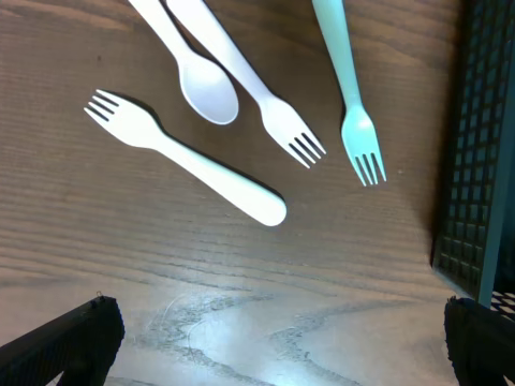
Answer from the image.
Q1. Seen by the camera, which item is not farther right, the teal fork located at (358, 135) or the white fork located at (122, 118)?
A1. the white fork

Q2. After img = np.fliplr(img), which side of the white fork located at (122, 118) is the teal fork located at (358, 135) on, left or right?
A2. left

